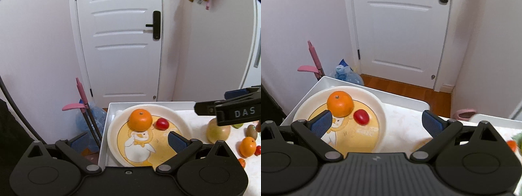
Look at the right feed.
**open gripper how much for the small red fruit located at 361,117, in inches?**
~1.2 in

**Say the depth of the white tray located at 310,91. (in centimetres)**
~33.9 cm

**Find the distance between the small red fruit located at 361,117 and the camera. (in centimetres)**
~29.5 cm

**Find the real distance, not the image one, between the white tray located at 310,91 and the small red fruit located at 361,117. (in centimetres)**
~14.6 cm

